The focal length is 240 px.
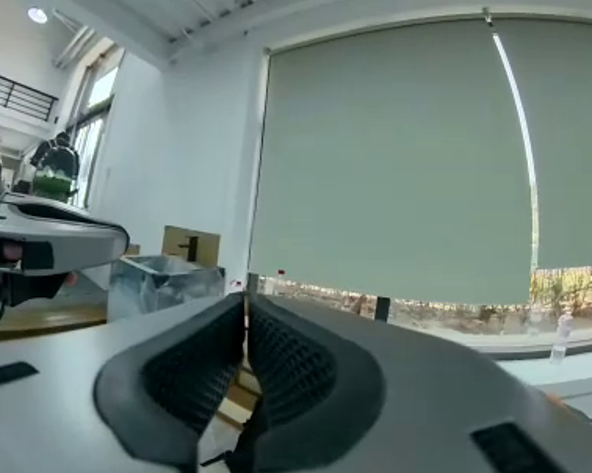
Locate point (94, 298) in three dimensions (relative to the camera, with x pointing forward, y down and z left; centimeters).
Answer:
(186.2, 73.3, 189.9)

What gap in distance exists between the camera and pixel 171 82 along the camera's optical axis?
1945 millimetres

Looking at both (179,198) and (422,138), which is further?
(179,198)

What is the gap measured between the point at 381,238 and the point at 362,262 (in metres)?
0.185

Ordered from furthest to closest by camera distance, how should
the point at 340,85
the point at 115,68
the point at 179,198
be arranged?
the point at 115,68 → the point at 179,198 → the point at 340,85

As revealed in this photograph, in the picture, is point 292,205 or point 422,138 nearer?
point 422,138

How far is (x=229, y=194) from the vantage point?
1.645m

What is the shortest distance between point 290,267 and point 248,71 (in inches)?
62.27

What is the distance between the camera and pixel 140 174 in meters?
2.067

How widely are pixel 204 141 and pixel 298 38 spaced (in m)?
1.208

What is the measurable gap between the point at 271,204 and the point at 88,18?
243.5 cm

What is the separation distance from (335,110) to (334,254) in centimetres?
100.6

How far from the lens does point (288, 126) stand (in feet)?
5.537

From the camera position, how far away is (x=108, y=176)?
232.9cm

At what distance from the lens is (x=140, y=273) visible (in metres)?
1.155

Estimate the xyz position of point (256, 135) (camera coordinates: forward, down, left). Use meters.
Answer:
(1.732, -0.791, 0.301)

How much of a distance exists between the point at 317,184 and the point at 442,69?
119.3 cm

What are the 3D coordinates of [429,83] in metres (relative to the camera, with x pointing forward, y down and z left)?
(1.315, -0.945, -0.952)

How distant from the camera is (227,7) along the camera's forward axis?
1450 mm

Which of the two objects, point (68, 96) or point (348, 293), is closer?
point (348, 293)

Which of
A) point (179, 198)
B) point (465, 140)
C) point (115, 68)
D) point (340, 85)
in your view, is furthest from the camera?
point (115, 68)

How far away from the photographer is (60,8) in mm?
768

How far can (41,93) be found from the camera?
350.4cm
